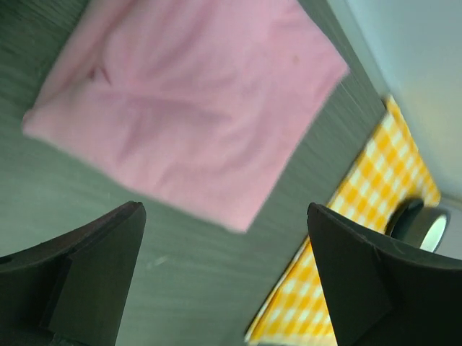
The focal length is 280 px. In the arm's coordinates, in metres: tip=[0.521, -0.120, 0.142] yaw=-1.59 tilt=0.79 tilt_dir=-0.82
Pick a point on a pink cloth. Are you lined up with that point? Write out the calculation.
Pink cloth: pixel (190, 99)
Where the gripper would land, going straight down: (140, 153)
Error right in the picture ~ 0.049 m
Error up in the picture ~ 0.043 m
Picture right, in the arm's axes = (cos(yaw), sin(yaw)) = (cos(-1.59), sin(-1.59)) = (-0.019, -1.000)
Picture up, in the arm's axes = (-sin(yaw), cos(yaw)) = (1.000, -0.019)
Move = error right * picture right + error up * picture up = 0.049 * (-0.019, -1.000) + 0.043 * (1.000, -0.019) = (0.042, -0.050) m
Goal = tip + move = (0.521, -0.120) + (0.042, -0.050) = (0.563, -0.170) m
Length of the move = sqrt(0.042**2 + (-0.050)**2) = 0.065 m
Lined up (within 0.02 m)? 0.065 >= 0.02, so no
